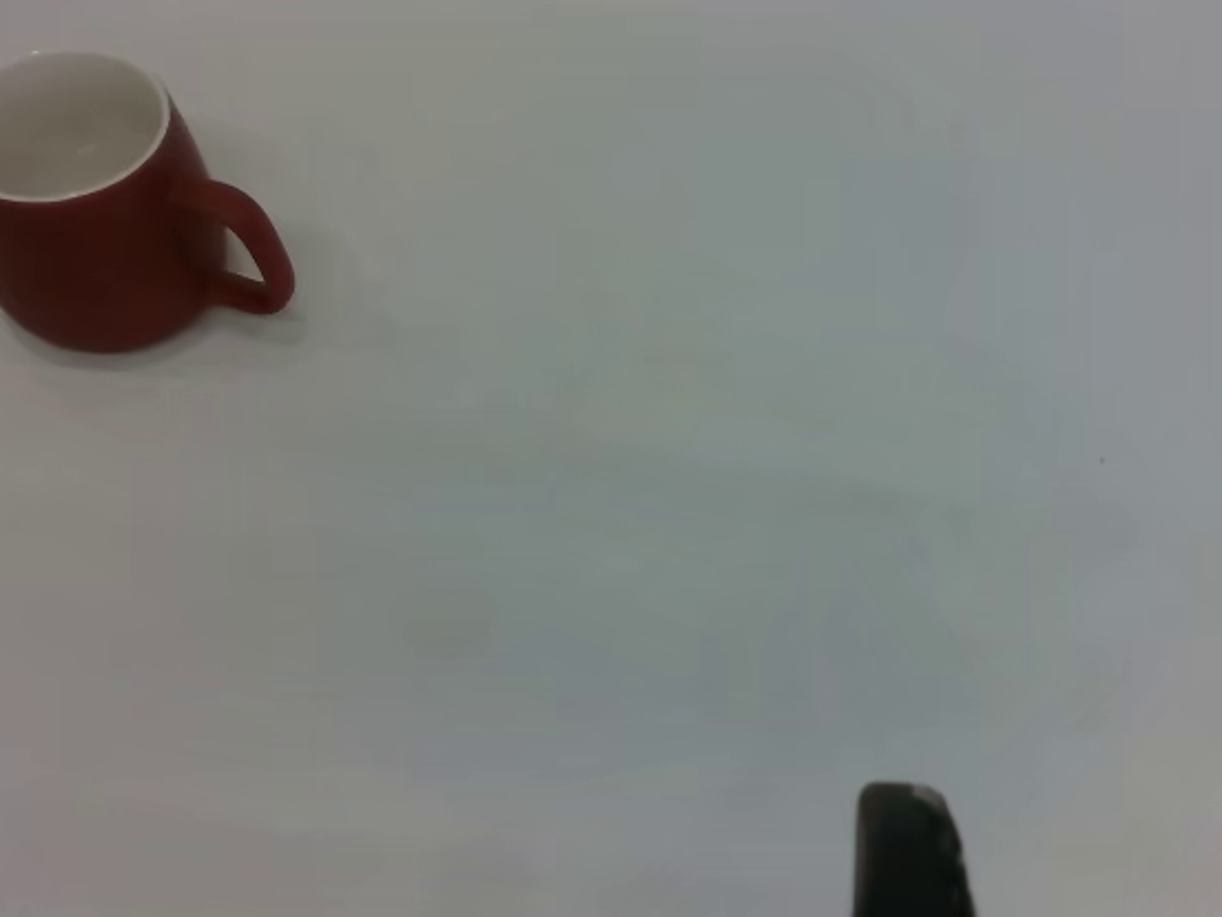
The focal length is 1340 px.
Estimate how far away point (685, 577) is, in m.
0.523
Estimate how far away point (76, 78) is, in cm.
51.4
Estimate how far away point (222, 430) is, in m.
0.540
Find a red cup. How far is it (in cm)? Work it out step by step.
Pixel: (109, 220)
Edges: (141, 71), (141, 346)
Size in pixels = 346 − 71 = 275 px
Real size ≈ 10.6 cm
Distance from the camera = focal length × real size ÷ size in pixels = 1340 × 10.6 ÷ 275 = 51.7 cm
